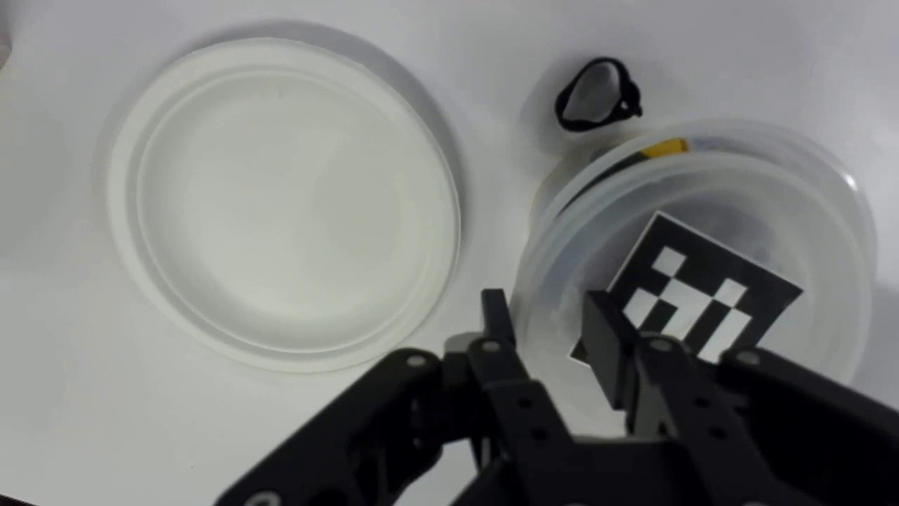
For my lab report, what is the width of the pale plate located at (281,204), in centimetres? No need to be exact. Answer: roughly 15 centimetres
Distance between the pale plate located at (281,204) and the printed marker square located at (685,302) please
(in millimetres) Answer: roughly 166 millimetres
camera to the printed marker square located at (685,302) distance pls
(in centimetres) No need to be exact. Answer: roughly 17 centimetres
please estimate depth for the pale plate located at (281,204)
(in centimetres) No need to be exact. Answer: roughly 23 centimetres
